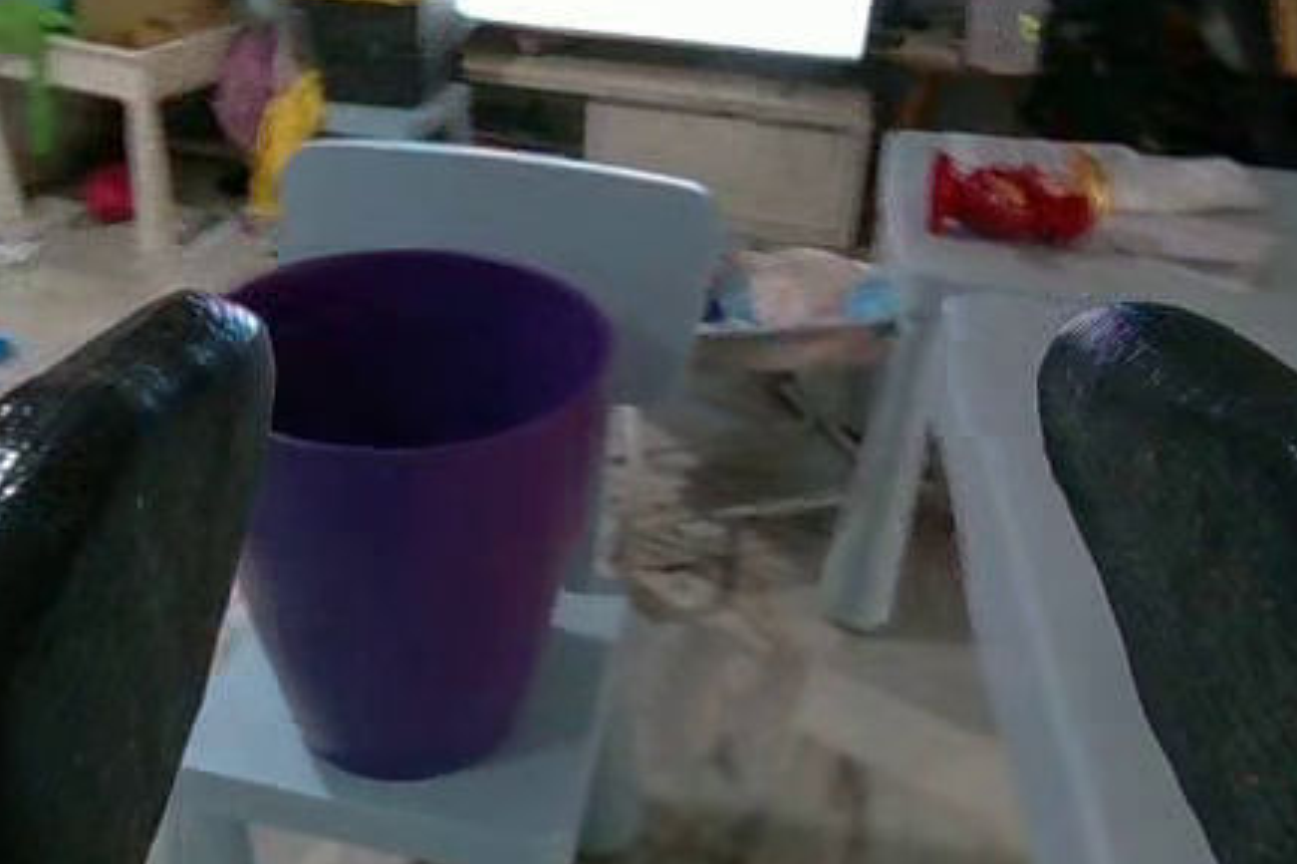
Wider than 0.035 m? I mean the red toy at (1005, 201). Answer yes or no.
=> yes
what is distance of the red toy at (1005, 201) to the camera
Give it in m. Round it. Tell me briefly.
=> Estimated at 1.3 m.
